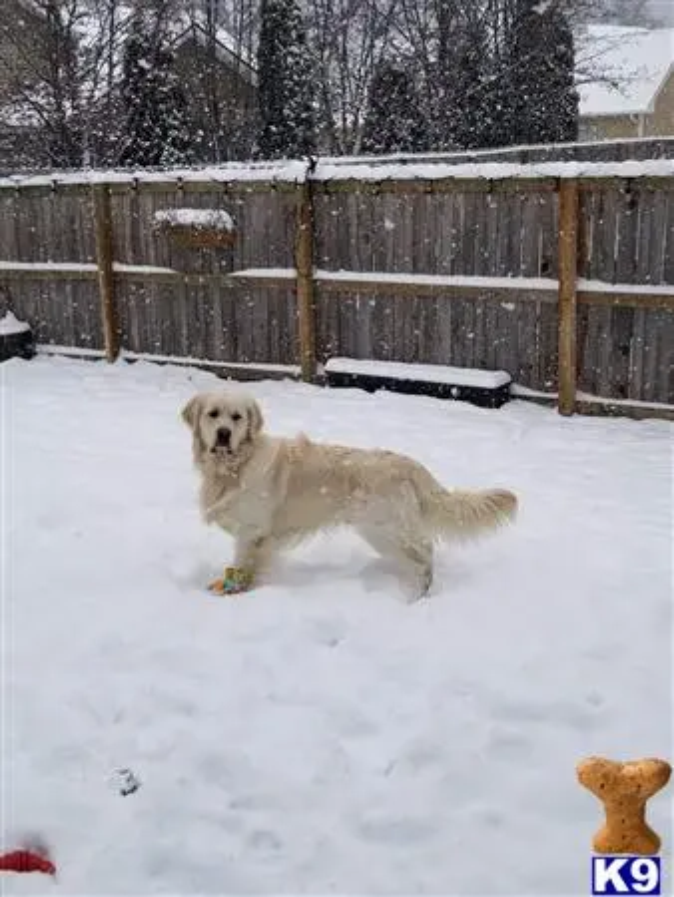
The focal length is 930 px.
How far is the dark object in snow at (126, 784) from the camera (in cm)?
313.7
